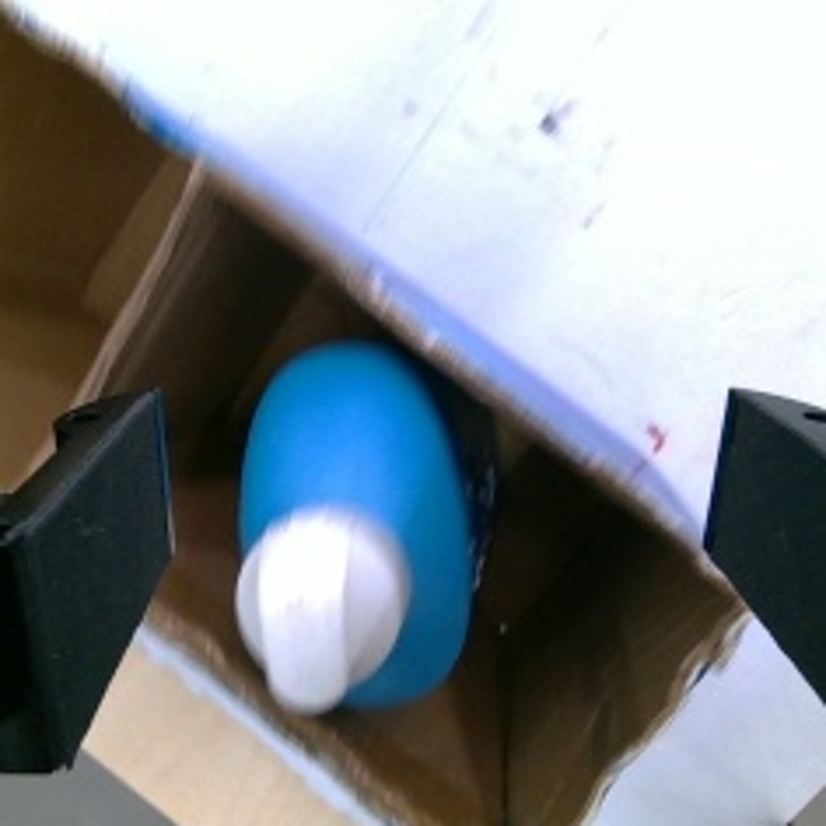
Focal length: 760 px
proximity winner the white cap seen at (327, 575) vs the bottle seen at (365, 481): The white cap
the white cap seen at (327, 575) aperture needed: 0.03 m
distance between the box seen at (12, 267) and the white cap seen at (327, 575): 0.22 m
